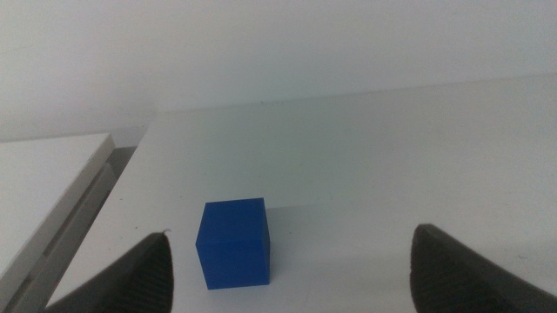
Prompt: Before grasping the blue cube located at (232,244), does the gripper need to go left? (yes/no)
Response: yes

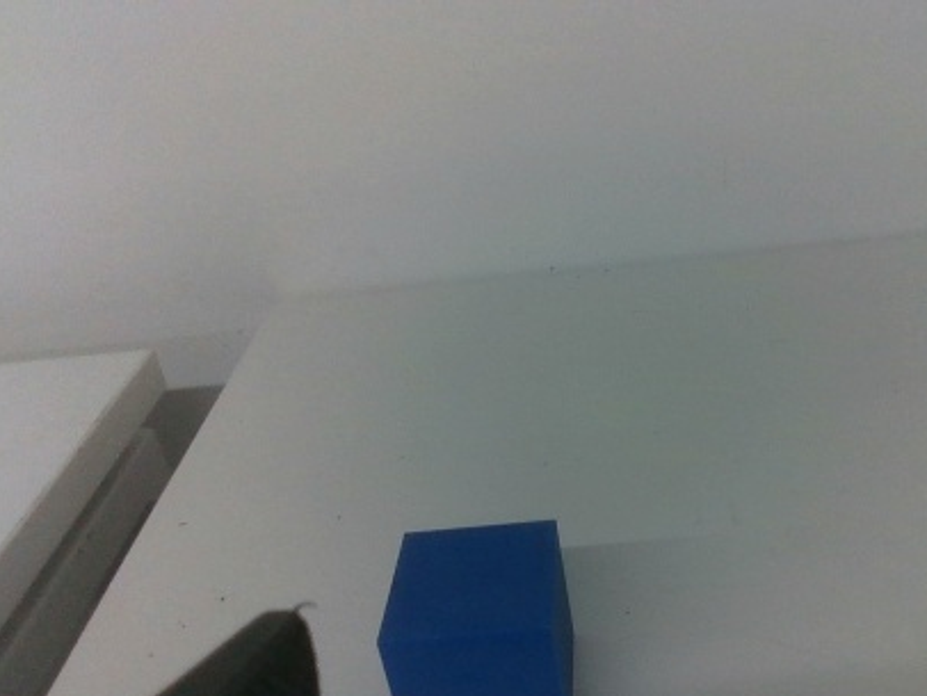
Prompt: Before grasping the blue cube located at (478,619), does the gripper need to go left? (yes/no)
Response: yes

